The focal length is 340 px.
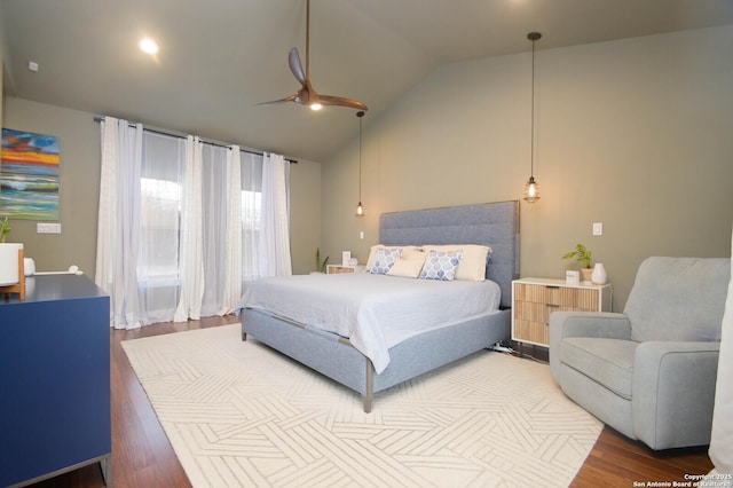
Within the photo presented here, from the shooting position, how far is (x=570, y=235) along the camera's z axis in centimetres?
356

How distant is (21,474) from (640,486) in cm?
266

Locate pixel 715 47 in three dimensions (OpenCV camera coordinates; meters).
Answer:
(2.95, -1.66, 2.84)

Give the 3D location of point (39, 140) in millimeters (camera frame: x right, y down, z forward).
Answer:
(-3766, -1194, 3863)

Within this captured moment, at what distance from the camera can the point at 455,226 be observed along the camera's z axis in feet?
14.2

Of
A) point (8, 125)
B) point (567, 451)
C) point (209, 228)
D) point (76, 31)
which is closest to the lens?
point (567, 451)

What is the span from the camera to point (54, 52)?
327cm

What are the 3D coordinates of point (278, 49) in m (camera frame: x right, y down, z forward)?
(-0.98, -2.18, 3.77)

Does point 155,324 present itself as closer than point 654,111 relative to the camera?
No

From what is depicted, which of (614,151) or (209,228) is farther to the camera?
(209,228)

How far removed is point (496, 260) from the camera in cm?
392

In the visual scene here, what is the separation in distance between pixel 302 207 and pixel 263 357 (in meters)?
3.54

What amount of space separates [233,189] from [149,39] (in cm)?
228

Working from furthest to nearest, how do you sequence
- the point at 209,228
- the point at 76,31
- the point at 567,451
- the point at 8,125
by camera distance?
the point at 209,228, the point at 8,125, the point at 76,31, the point at 567,451

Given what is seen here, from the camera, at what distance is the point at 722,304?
208 centimetres

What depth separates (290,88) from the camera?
4355 mm

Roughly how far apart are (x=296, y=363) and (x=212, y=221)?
296 cm

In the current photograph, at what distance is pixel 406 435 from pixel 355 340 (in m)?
0.65

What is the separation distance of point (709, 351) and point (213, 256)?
5322mm

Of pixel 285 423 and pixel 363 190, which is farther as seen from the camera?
pixel 363 190

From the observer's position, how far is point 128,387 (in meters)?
2.62

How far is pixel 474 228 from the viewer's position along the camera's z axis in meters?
4.13

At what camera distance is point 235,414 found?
222cm
